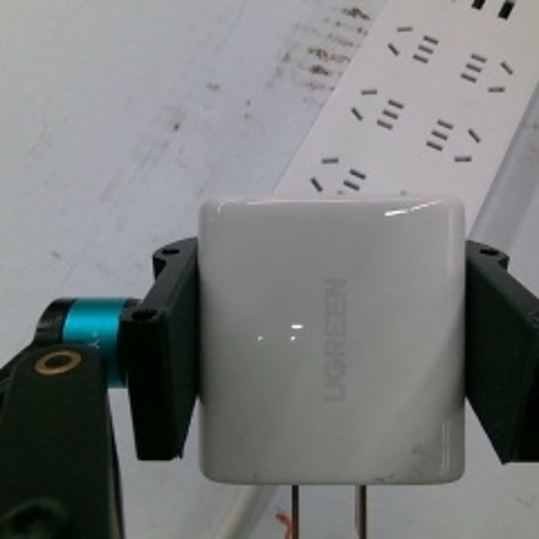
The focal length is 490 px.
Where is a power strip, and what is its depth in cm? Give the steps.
Pixel: (414, 129)
Endpoints: (351, 63), (511, 137)
Span in pixels = √((511 - 351)² + (137 - 63)²) = 176 px
Actual span ≈ 8.4 cm
Distance = focal length · actual span / span in pixels = 490 · 8.4 / 176 = 23.4 cm
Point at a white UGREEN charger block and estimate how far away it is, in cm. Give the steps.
Pixel: (335, 275)
Endpoints: (332, 201), (332, 483)
Span in pixels = 483 - 201 = 282 px
Actual span ≈ 5.4 cm
Distance = focal length · actual span / span in pixels = 490 · 5.4 / 282 = 9.4 cm
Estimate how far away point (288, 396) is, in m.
0.093
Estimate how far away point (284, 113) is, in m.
0.269
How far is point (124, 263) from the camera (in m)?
0.249
